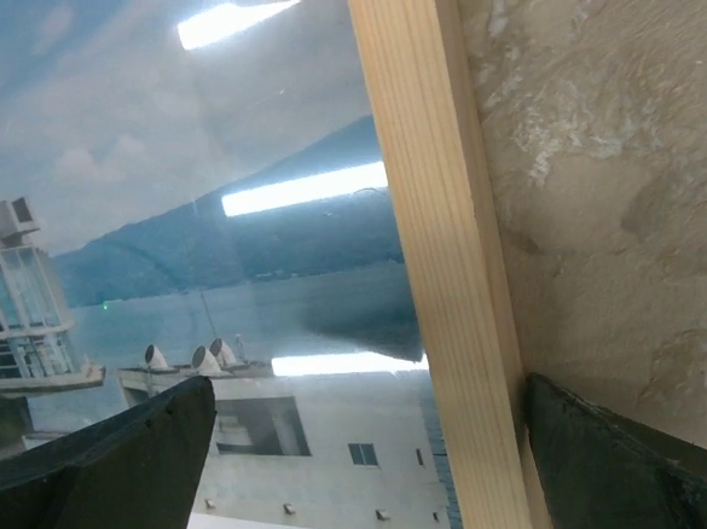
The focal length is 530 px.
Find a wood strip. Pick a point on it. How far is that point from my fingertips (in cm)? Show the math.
Where the fingertips would meet: at (366, 390), depth: about 14.8 cm
Wood strip: at (407, 30), depth: about 12.0 cm
Forward = object depth - fingertip depth = 12.0 - 14.8 = -2.8 cm
Right of the fingertips: about 1.0 cm
Down from the fingertips: about -8.7 cm
Straight-line distance = sqrt(forward^2 + right^2 + down^2) = sqrt((-2.8)^2 + 1.0^2 + (-8.7)^2) = 9.2 cm
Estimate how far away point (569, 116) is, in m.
0.125
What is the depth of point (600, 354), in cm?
14.0
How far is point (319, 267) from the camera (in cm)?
17.0
